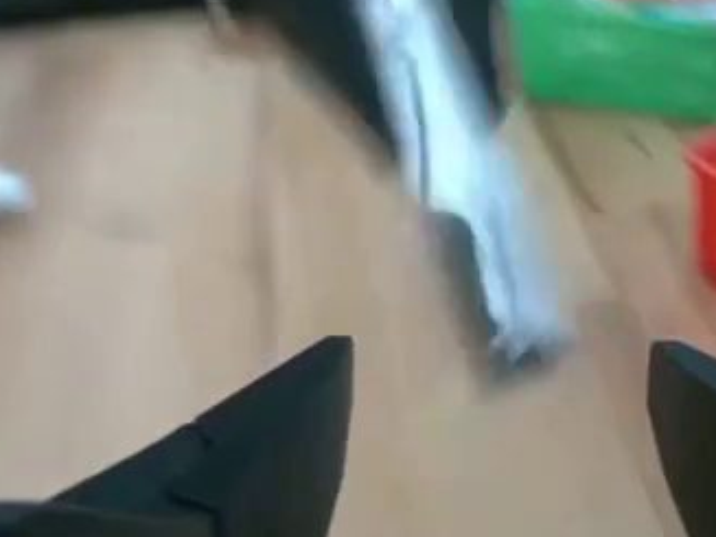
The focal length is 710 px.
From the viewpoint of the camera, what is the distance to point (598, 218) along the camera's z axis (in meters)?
0.31

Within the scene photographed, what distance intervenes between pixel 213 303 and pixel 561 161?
0.18 metres

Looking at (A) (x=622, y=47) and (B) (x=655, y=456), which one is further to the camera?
(A) (x=622, y=47)

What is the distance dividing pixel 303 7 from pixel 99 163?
0.28m

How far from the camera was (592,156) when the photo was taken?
1.117ft

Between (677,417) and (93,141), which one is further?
(93,141)

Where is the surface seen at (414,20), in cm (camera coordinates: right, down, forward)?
(1.0, -4.1, 11.7)

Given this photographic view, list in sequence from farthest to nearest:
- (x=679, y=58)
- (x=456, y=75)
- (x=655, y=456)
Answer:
(x=679, y=58) → (x=655, y=456) → (x=456, y=75)

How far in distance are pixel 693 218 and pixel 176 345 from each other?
224mm

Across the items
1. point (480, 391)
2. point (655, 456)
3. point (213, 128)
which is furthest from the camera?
point (213, 128)

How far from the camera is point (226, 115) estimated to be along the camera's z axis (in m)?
0.39

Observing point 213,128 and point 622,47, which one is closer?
point 622,47

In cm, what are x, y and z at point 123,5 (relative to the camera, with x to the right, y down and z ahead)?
(-15.5, -17.6, 48.9)

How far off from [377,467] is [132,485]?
0.573ft

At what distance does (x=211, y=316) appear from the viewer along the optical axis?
11.34 inches

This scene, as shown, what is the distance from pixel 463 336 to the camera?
0.877ft

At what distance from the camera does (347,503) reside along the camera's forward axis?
22.5 centimetres

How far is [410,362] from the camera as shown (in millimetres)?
260

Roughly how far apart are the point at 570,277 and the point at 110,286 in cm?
18.9

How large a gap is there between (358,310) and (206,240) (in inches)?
3.22

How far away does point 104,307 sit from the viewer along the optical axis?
0.30 metres

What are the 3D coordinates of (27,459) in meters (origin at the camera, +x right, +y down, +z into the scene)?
(-0.107, 0.062, 0.249)

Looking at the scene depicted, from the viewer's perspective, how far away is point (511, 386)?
0.25 meters
